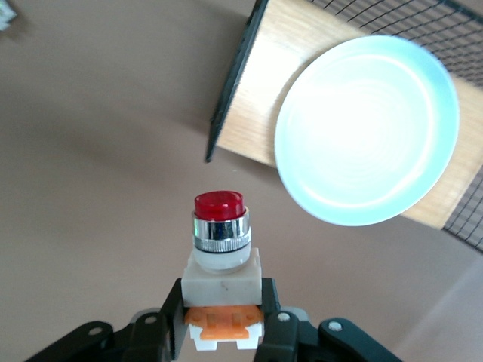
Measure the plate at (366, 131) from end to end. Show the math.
Actual size ~ 18.6 cm
Opposite edges: (295, 201), (437, 60)
Size in pixels = sqrt((437 - 295)**2 + (201 - 60)**2) = 200 px
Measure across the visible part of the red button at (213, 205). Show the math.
Actual size ~ 2.2 cm
Opposite edges: (195, 205), (244, 205)
Size in pixels = 244 - 195 = 49 px
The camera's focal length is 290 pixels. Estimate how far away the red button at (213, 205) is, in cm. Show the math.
Distance from the camera = focal length * actual size / size in pixels = 290 * 2.2 / 49 = 13.0 cm
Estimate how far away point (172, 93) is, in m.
0.43
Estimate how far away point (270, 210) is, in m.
0.50
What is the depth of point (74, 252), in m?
0.49
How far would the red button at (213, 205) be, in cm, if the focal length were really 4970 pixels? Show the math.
Distance from the camera = focal length * actual size / size in pixels = 4970 * 2.2 / 49 = 223.1 cm
